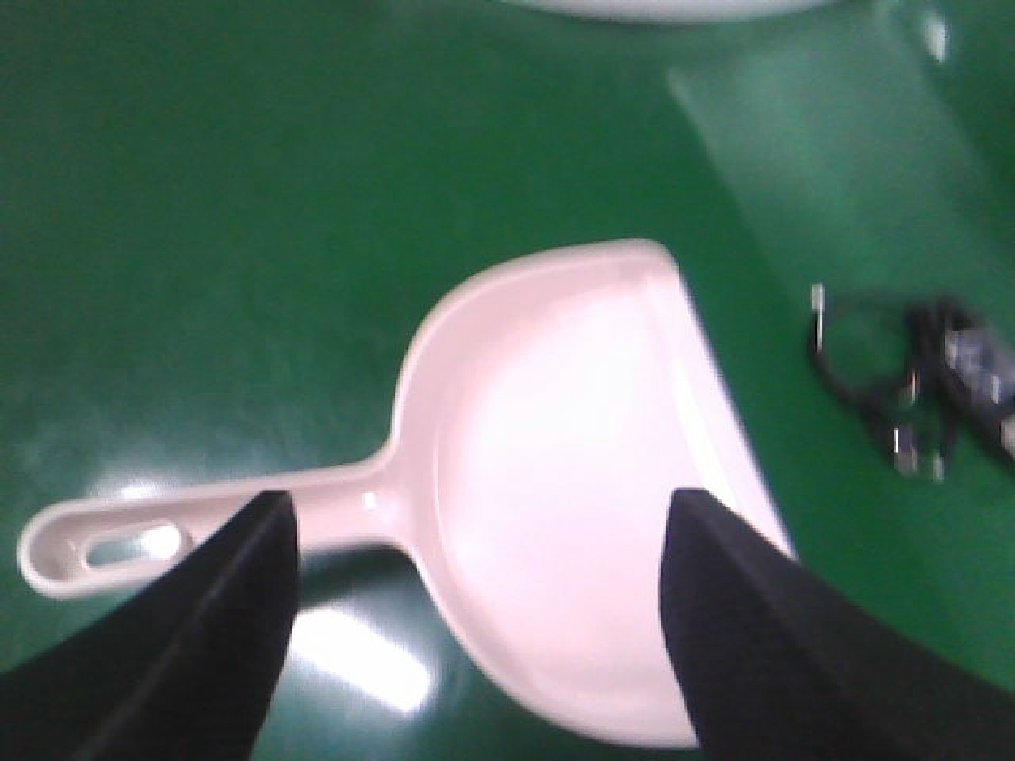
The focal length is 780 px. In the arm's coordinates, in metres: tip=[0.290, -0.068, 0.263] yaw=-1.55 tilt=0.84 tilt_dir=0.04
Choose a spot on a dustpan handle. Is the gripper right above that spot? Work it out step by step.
Dustpan handle: pixel (343, 503)
Going straight down, the gripper lands at: (482, 653)
Error right in the image ~ -0.052 m
Error up in the image ~ 0.050 m
Image right, in the arm's axes = (cos(yaw), sin(yaw)) = (cos(-1.55), sin(-1.55)) = (0.021, -1.000)
Image up, in the arm's axes = (-sin(yaw), cos(yaw)) = (1.000, 0.021)
Move = error right * image right + error up * image up = -0.052 * (0.021, -1.000) + 0.050 * (1.000, 0.021) = (0.049, 0.053) m
Goal = tip + move = (0.290, -0.068) + (0.049, 0.053) = (0.339, -0.015) m
Length of the move = sqrt(0.049**2 + 0.053**2) = 0.072 m
Lined up (within 0.02 m)? 0.072 >= 0.02, so no
